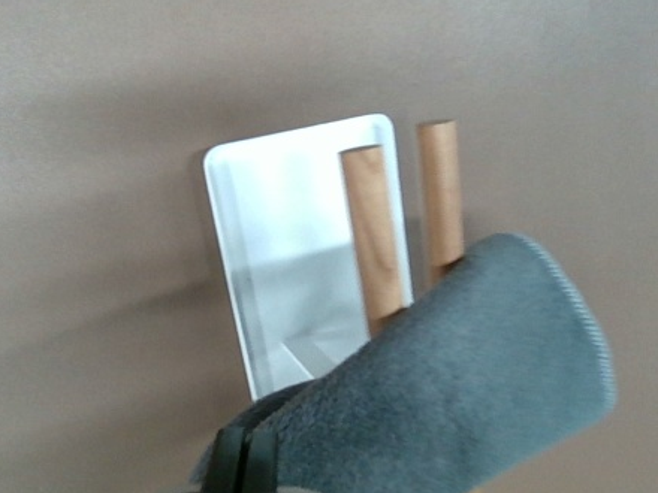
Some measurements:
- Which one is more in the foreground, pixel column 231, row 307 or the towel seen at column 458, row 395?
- The towel seen at column 458, row 395
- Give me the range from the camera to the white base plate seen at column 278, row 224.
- Approximately 32.0 cm
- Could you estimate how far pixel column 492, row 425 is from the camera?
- Approximately 18.7 cm
